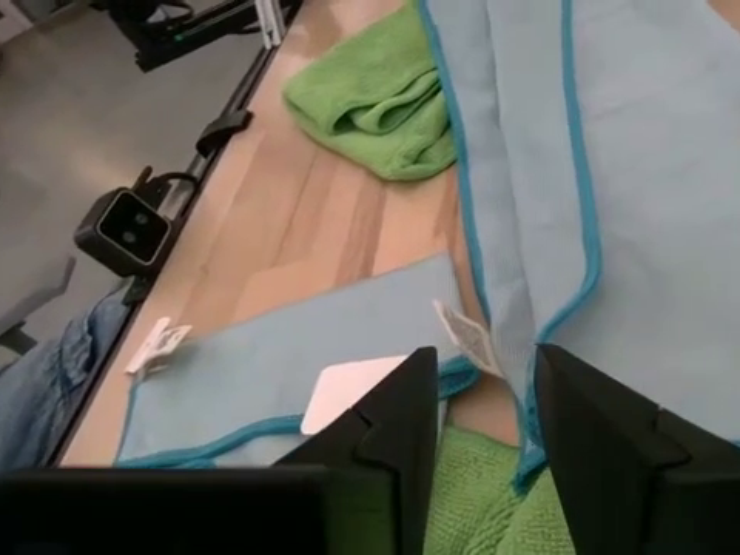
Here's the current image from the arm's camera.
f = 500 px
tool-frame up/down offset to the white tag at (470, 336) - 3.0cm down.
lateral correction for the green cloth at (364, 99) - 6.2cm left.
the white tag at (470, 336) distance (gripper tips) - 7.9cm.
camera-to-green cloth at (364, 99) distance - 34.6cm.
